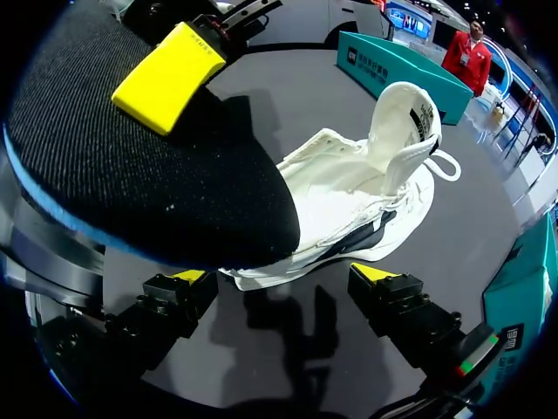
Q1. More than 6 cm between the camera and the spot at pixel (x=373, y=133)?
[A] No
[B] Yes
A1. [B]

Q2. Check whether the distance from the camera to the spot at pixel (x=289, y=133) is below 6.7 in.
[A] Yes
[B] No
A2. [B]

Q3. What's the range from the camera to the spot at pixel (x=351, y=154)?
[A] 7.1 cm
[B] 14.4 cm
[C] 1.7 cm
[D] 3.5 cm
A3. [B]

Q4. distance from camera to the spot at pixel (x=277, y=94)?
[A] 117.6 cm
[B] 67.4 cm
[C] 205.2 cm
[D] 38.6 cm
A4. [D]

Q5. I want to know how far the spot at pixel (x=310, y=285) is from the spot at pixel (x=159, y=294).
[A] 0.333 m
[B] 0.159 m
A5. [B]

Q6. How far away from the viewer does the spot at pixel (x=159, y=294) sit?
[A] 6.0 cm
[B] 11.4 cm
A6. [A]

